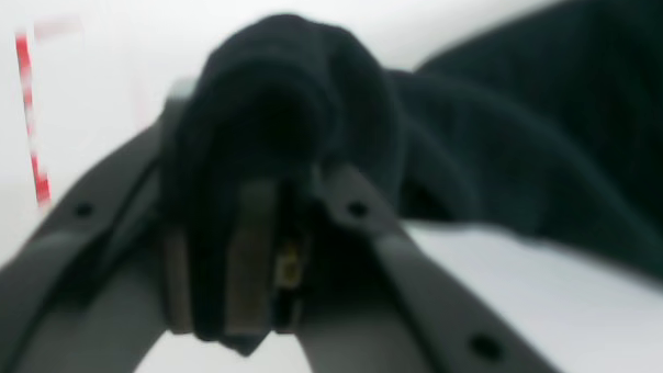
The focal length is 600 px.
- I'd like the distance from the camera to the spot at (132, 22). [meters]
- 0.377m
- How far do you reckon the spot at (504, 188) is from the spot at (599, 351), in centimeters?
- 9.6cm
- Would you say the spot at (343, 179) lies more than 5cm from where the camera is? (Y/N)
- Y
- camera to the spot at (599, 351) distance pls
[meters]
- 0.325m
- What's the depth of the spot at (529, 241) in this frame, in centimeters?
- 33.1cm
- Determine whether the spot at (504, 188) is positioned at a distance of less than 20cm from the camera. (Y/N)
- N
